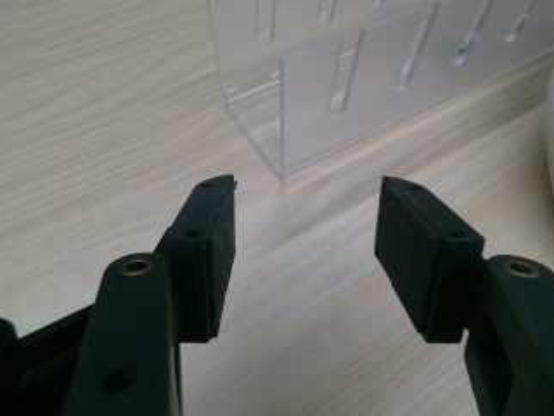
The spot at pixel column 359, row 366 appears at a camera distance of 13.8 centimetres.
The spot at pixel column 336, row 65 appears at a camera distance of 14.4 centimetres.
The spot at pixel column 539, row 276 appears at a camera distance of 6.9 centimetres.
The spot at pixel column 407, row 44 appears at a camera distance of 15.7 centimetres.
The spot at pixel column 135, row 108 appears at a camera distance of 21.5 centimetres.
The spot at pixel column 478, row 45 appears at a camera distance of 18.8 centimetres.
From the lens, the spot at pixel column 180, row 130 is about 20.4 centimetres away.
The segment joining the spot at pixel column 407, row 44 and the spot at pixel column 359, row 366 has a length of 13.1 centimetres.
